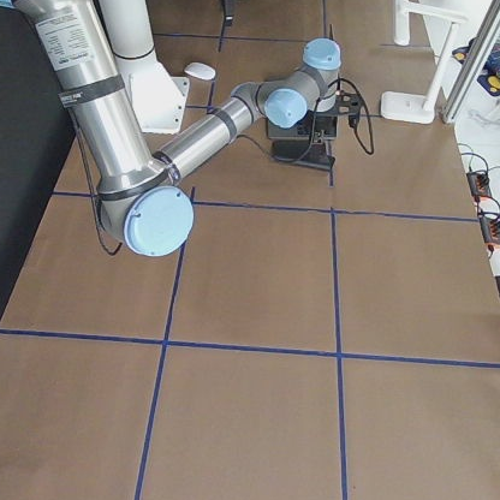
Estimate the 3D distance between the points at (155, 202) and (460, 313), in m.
0.798
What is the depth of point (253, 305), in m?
1.074
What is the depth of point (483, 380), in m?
0.975
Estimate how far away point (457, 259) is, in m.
1.150
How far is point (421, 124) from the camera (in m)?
1.437
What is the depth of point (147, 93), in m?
1.370
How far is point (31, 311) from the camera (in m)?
1.064
